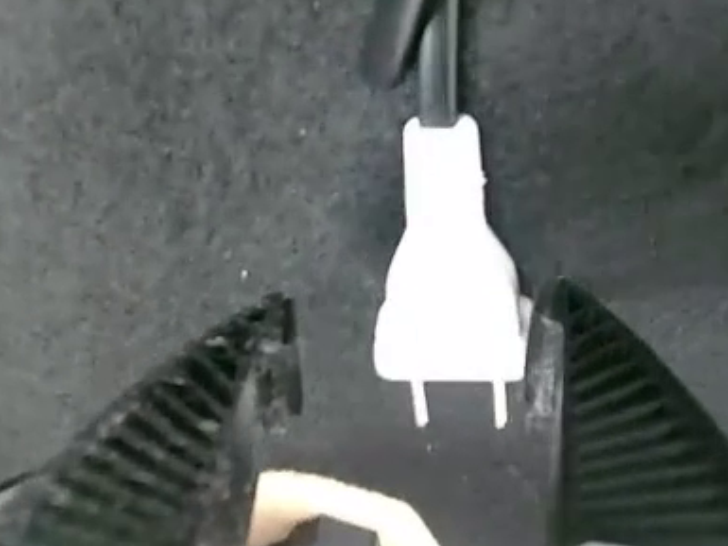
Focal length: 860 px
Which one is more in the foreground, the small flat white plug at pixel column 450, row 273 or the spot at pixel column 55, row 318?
The small flat white plug at pixel column 450, row 273
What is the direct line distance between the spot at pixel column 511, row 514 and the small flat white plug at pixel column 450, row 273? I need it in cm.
6.9 centimetres
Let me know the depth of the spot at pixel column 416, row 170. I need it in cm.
11.4 centimetres
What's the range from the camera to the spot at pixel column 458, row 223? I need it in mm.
117 millimetres
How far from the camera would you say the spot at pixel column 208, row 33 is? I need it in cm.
10.6 centimetres
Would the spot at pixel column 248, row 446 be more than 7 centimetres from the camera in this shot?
Yes
